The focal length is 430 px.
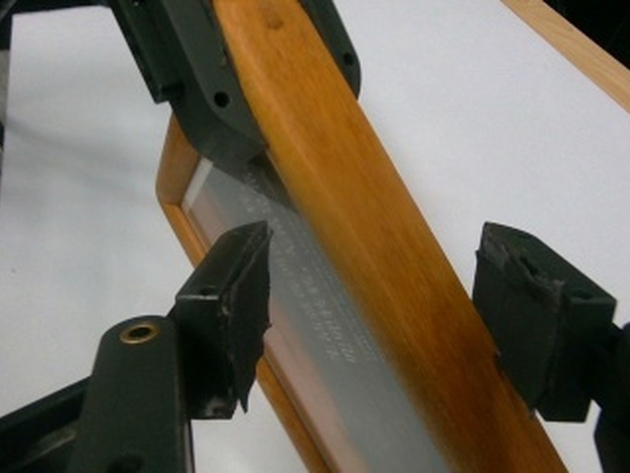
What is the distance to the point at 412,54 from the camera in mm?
412

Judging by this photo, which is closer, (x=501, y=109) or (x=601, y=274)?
(x=601, y=274)

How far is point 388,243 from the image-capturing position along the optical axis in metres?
0.080

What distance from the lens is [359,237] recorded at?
79 millimetres

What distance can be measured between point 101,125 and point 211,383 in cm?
31.9

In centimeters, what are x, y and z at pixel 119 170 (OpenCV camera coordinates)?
(-13.7, -4.6, 30.4)

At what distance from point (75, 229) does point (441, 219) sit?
238 millimetres

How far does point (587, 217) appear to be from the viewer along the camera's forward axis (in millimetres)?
298

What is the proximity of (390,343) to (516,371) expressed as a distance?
0.90 inches

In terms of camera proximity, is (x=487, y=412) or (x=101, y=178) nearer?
(x=487, y=412)

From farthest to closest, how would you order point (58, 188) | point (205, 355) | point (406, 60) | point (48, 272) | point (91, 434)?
point (406, 60) → point (58, 188) → point (48, 272) → point (205, 355) → point (91, 434)

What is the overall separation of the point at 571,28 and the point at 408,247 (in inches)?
22.10

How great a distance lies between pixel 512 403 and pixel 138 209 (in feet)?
0.853

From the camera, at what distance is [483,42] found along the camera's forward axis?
43.4 cm

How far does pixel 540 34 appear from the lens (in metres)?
0.476

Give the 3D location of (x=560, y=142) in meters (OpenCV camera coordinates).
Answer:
(0.204, -0.078, 0.346)

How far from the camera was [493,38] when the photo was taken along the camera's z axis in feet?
1.448

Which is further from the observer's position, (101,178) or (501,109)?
(501,109)

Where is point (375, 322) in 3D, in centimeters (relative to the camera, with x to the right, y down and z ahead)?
(1.1, 1.6, 7.9)

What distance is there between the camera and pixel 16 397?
211 mm

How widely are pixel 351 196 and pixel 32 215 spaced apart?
0.271 meters

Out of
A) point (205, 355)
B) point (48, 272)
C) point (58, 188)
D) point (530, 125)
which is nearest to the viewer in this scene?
point (205, 355)

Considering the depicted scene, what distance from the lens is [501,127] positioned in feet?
1.159
